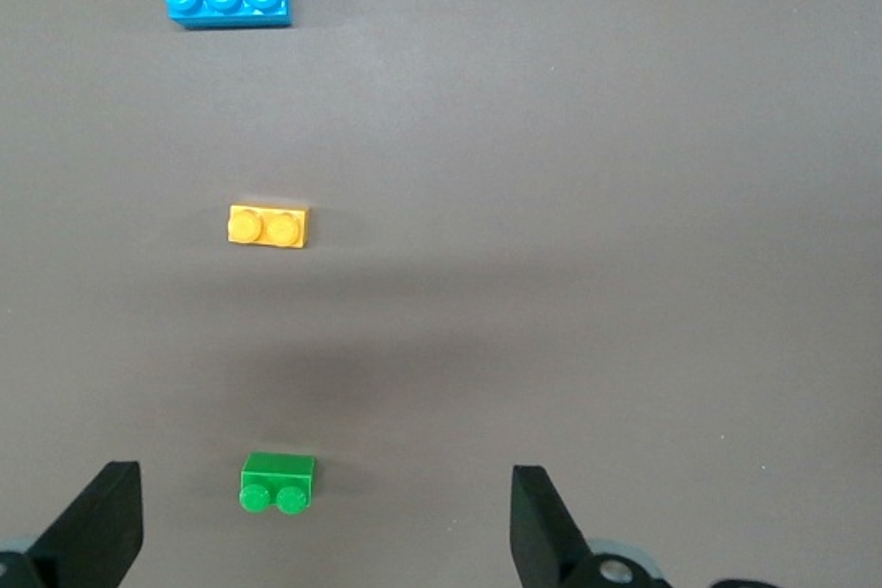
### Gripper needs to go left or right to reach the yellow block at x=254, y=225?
Left

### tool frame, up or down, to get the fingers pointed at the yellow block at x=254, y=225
Up

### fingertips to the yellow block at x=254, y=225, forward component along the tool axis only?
358 millimetres

